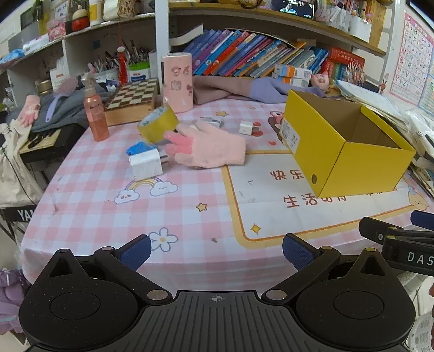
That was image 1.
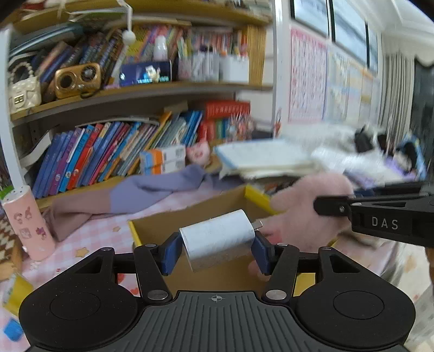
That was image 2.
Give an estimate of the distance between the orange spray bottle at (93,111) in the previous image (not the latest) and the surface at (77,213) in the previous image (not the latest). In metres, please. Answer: 0.233 meters
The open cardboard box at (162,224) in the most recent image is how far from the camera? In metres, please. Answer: 0.325 meters
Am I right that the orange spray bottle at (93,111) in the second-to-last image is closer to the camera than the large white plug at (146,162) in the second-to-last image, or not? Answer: No
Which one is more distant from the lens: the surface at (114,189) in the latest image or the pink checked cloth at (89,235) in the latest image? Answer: The surface at (114,189) in the latest image
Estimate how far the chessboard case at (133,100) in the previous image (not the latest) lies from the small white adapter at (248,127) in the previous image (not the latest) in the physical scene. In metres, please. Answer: 0.318 meters
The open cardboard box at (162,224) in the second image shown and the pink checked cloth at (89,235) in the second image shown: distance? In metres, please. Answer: 0.248 meters
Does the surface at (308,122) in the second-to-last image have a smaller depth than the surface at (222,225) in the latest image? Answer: No
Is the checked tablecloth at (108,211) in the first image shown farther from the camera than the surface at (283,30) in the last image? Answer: No
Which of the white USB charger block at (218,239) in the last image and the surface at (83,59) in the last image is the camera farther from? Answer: The surface at (83,59) in the last image
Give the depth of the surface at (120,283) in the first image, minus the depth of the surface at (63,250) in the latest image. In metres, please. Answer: -0.291 meters
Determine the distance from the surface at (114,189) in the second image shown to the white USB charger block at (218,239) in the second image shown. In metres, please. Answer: 0.456 meters
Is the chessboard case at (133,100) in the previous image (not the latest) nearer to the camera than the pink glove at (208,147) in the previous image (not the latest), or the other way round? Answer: The pink glove
